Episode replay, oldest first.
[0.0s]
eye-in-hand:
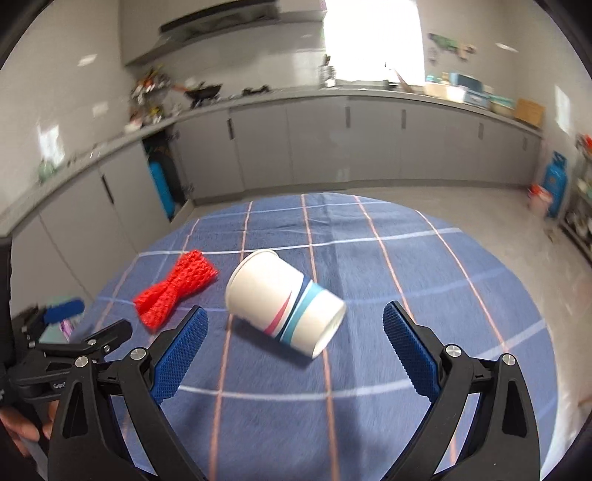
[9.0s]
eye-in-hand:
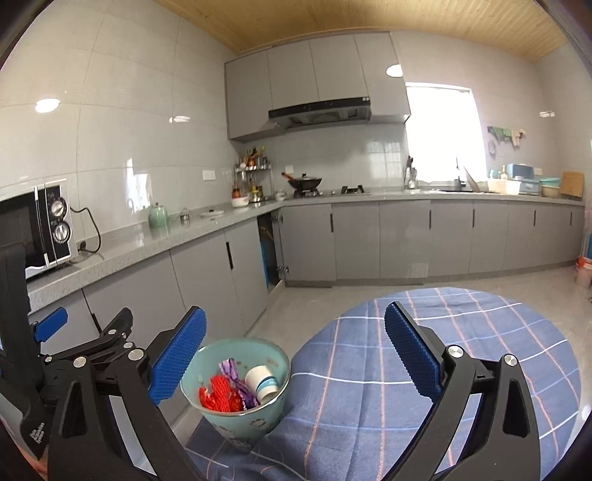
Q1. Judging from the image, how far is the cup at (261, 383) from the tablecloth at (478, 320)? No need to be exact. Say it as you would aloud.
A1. Forty-nine centimetres.

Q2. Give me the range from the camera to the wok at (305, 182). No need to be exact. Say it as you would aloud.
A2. One hundred ninety-five centimetres.

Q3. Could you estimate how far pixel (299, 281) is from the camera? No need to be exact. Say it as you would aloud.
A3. Two hundred three centimetres.

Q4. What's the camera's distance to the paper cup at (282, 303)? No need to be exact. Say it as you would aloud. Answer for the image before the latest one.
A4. Sixteen centimetres.

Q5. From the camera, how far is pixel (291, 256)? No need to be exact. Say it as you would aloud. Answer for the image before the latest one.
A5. Twenty-eight centimetres.

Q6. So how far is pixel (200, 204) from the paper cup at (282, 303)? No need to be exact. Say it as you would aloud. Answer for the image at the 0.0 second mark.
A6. One hundred eighty-one centimetres.

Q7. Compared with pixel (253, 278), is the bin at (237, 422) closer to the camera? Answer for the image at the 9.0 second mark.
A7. Yes.

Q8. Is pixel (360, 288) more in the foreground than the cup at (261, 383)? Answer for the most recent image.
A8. No.

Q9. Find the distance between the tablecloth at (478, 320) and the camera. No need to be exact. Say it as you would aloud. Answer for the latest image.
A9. Thirty-six centimetres.

